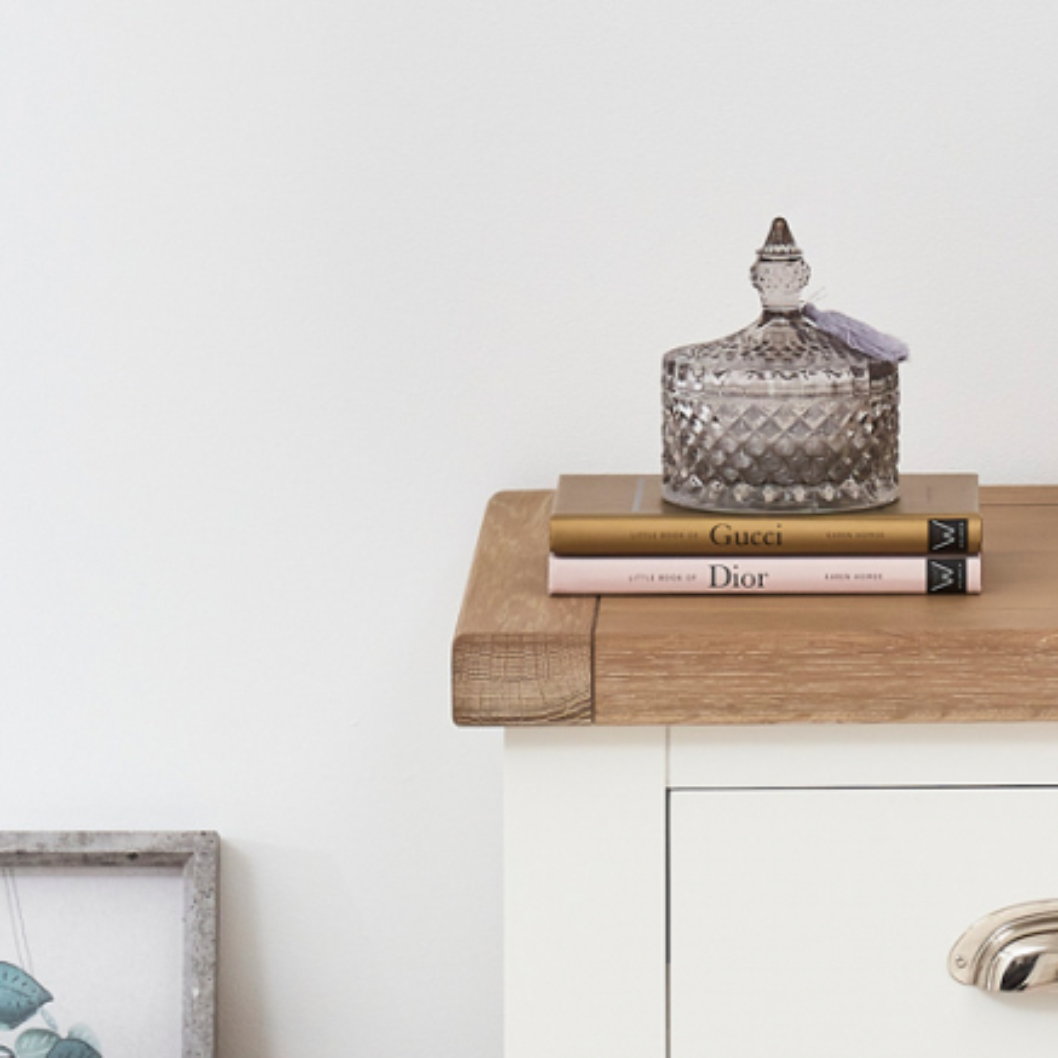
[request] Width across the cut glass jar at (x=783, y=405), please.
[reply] 10 cm
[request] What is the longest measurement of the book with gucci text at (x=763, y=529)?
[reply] 18 cm
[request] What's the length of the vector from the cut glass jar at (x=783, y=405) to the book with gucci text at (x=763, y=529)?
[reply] 7 cm
